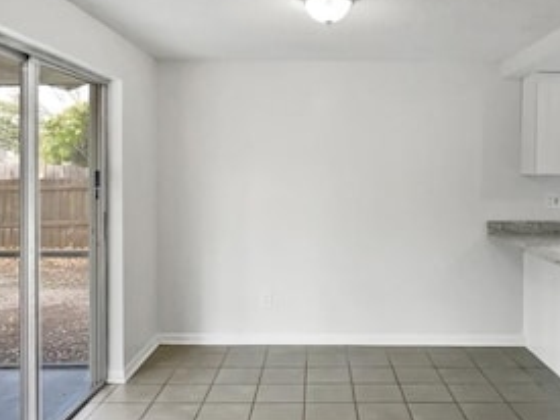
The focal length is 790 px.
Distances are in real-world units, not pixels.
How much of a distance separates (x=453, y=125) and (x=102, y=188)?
112 inches

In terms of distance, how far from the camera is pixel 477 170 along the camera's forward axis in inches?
251

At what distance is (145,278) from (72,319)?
4.22ft

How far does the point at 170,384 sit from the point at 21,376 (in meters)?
1.46

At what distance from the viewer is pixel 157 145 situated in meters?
6.50

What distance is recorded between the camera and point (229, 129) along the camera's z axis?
21.3ft

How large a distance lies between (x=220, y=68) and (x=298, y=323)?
215 centimetres

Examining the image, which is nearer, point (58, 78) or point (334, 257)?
point (58, 78)

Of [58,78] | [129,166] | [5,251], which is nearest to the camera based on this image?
[5,251]

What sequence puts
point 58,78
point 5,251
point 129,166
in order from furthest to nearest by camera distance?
1. point 129,166
2. point 58,78
3. point 5,251

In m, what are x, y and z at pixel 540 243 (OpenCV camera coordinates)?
(1.89, 0.25, 5.62)

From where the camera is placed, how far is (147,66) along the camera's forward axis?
6173 millimetres

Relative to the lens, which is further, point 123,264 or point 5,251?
point 123,264

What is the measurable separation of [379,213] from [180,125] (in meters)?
1.76

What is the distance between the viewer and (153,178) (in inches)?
250

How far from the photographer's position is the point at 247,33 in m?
5.34

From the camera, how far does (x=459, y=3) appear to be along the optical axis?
14.3 feet

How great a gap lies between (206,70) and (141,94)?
0.76m

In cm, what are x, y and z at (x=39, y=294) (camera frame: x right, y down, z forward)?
(-120, 43, 399)

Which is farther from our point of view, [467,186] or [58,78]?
[467,186]

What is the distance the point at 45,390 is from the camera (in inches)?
187

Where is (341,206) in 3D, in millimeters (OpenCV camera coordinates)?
(501, -15, 6425)

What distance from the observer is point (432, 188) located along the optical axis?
6.39 metres
